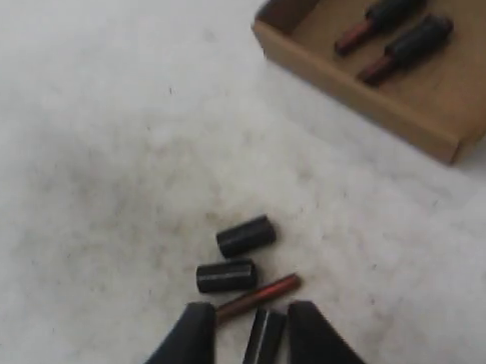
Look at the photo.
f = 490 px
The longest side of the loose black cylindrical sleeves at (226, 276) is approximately thirty-seven millimetres.
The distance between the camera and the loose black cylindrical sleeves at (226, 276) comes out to two hundred eighty-eight millimetres.
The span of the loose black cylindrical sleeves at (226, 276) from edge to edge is eighteen millimetres.
